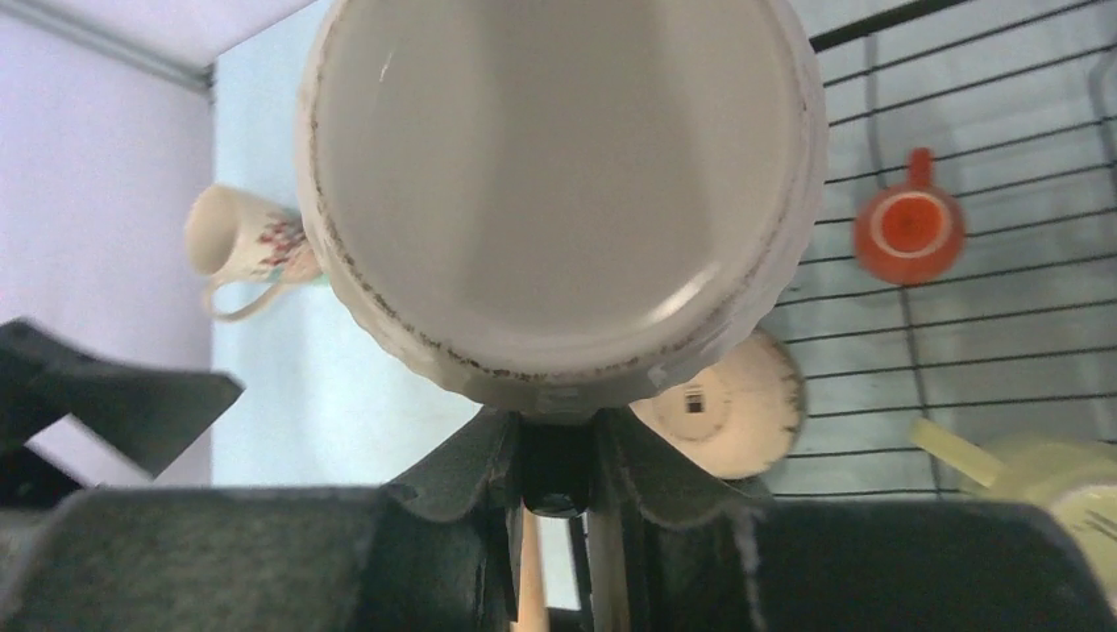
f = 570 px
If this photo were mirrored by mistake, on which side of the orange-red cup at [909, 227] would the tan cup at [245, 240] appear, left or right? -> right
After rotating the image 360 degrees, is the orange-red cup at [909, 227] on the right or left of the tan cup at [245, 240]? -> right
